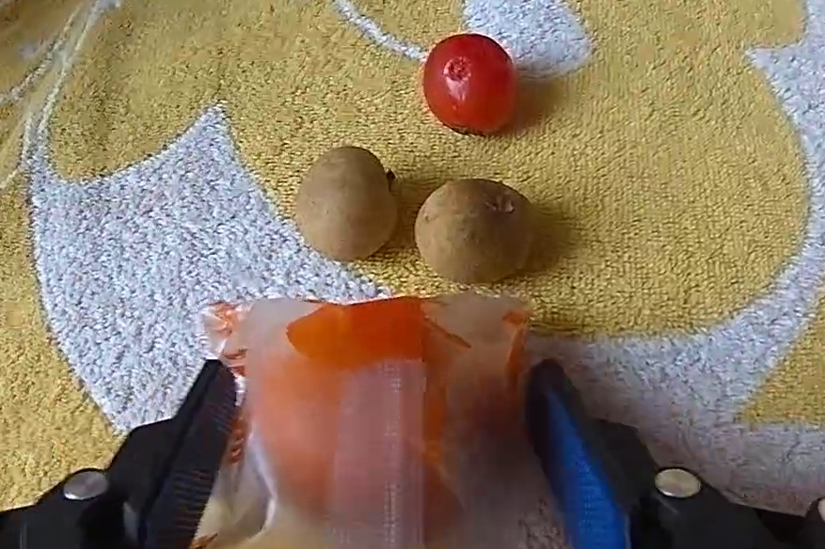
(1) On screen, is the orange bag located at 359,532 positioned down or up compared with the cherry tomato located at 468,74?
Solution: down
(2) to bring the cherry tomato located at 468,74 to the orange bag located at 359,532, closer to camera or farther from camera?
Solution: closer
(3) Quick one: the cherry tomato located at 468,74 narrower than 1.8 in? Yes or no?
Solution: Yes
